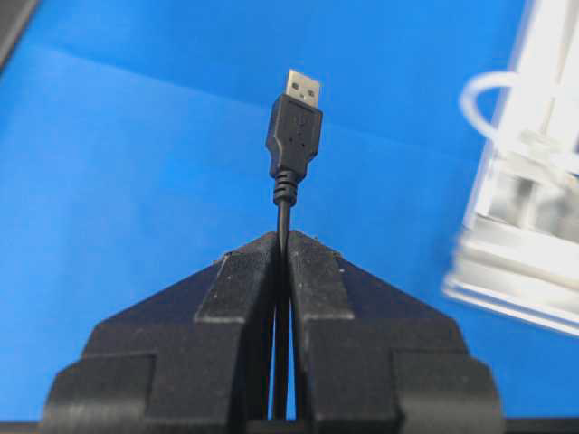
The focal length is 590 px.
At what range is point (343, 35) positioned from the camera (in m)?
0.292

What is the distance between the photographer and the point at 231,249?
26.4 cm

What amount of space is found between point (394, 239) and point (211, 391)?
0.630 ft

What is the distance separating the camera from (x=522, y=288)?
22.9cm

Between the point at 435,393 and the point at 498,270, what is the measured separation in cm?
16.7

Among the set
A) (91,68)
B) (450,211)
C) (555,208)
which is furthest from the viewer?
(91,68)

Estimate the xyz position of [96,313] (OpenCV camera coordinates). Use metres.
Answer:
(-0.083, 0.039, 0.258)

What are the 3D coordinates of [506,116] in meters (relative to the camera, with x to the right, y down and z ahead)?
(0.094, -0.047, 0.250)

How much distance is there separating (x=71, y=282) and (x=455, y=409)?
22.1cm

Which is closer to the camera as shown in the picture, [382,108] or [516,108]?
[516,108]

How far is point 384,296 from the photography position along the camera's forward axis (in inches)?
4.09

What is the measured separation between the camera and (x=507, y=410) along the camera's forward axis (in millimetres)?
237

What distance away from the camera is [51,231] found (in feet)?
0.889

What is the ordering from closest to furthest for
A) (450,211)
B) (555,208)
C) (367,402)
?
(367,402)
(555,208)
(450,211)

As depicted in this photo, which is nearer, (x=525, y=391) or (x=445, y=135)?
(x=525, y=391)

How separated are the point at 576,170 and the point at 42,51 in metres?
0.256

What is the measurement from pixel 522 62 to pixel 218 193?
0.483 feet

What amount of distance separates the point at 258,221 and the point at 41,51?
0.478 ft

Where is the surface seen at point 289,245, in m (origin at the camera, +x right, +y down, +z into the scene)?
(0.001, 0.005, 0.137)

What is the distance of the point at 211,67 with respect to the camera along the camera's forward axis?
292 mm

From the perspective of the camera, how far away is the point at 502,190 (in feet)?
0.765

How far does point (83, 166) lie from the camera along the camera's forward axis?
280 mm
